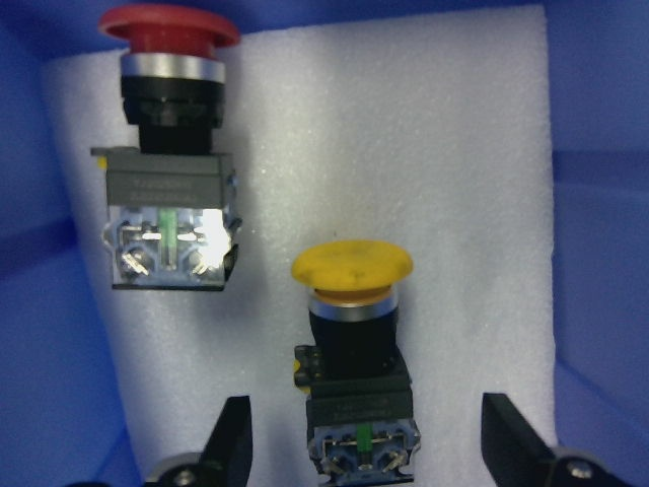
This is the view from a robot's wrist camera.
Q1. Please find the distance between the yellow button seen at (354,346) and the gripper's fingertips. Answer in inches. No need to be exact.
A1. It measures 1 in.

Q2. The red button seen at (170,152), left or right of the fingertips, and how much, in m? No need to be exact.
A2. That's 0.06 m to the left.

